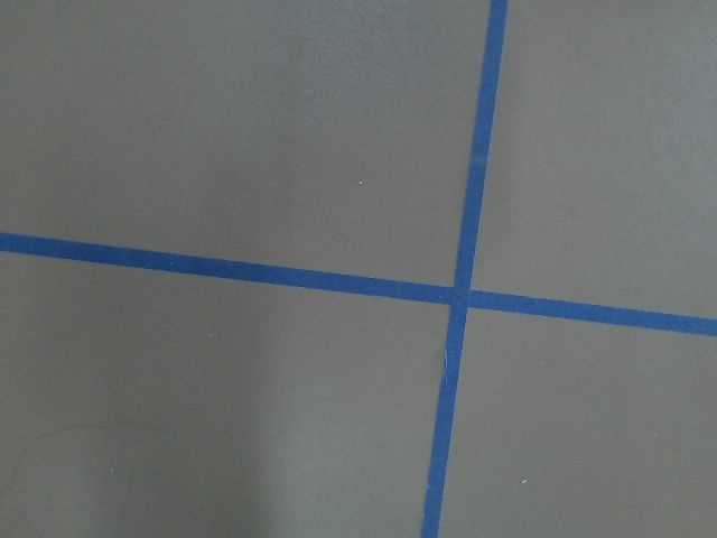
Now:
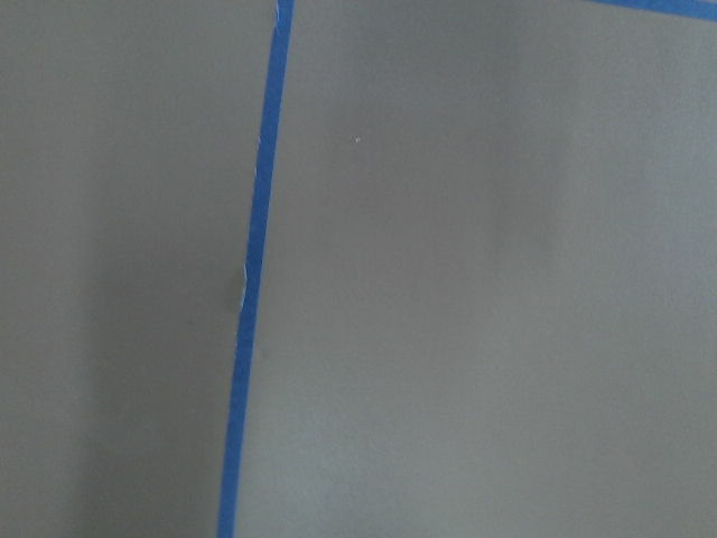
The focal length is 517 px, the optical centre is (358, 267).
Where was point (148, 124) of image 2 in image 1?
[314, 324]
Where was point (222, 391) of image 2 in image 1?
out of view
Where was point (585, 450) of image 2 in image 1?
out of view
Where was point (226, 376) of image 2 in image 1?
out of view
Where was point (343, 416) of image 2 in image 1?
out of view
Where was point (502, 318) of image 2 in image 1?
out of view
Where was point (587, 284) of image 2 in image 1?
out of view
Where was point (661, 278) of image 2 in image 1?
out of view
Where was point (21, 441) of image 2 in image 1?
out of view
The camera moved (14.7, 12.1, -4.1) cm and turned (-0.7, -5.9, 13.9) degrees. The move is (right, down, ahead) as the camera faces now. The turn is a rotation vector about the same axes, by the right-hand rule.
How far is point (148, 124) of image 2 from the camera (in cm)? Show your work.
Same point in image 1: (314, 324)
Lens distortion: small
Corrected for the turn = (314, 324) rotated by (0.7, 5.9, -13.9) degrees = (381, 320)
Shift in x = 381 − 148 = 233 px
Pixels from centre = 381 − 358 = 23 px
Depth = (focal length × move right − pixels from centre × move ahead) ÷ shift = (517 × 14.7 − 23 × (-4.1)) ÷ 233 = (7599.9 − (-94.3)) ÷ 233 = 7694.2 ÷ 233 = 33.0 cm
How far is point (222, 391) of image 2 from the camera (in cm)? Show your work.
Same point in image 1: out of view, so can't triangulate
Depth by eye ≈ 33.6 cm
